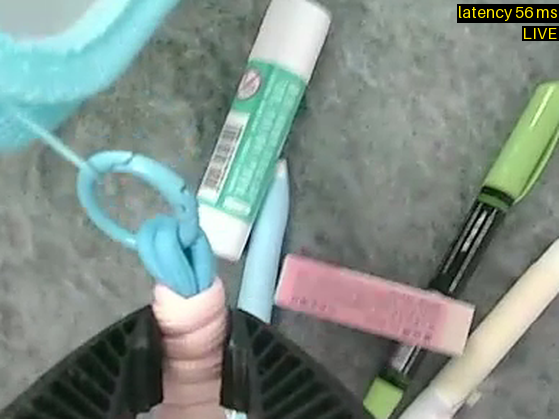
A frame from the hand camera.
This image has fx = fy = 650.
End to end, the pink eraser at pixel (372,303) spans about 6.0 centimeters.
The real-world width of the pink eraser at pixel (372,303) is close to 1.7 centimeters.
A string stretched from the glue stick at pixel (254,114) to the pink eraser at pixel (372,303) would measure 6.8 centimeters.
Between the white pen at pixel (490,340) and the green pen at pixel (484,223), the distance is 3.9 centimeters.
